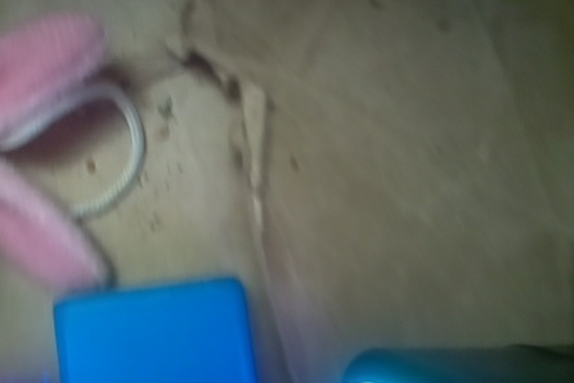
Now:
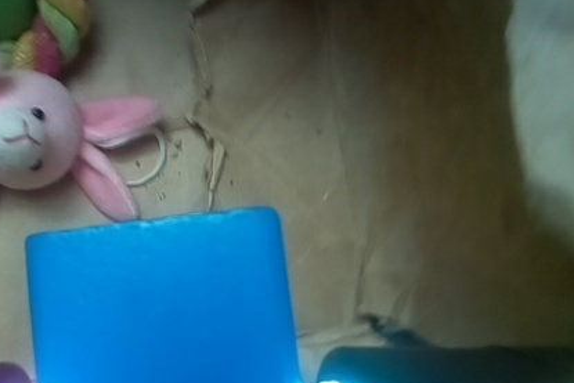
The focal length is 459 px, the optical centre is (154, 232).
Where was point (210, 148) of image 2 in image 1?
[235, 100]
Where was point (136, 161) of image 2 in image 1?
[87, 161]
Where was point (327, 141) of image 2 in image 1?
[464, 41]
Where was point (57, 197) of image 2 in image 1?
out of view
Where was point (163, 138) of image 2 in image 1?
[132, 103]
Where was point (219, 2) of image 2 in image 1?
out of view
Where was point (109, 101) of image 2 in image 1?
out of view
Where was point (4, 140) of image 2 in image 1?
out of view
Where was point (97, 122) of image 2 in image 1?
out of view
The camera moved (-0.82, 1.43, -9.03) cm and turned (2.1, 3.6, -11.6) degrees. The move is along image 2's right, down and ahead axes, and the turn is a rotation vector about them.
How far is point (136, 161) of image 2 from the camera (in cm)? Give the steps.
Match in image 1: (87, 161)
Lens distortion: small
With the camera's turn undone = (87, 161) rotated by (-2.1, -3.6, 11.6) degrees = (72, 162)
Parallax in x = 72 − 136 = -64 px
Pixels from centre = 72 − 154 = -82 px
Depth = (focal length × move right − pixels from centre × move ahead) ÷ parallax = (459 × (-0.82) − (-82) × (-9.03)) ÷ (-64) = (-376.38 − 740.46) ÷ (-64) = -1116.84 ÷ (-64) = 17.5 cm
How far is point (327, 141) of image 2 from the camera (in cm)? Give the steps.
Match in image 1: (464, 41)
Lens distortion: too large to triangulate
Depth ≈ 17.8 cm
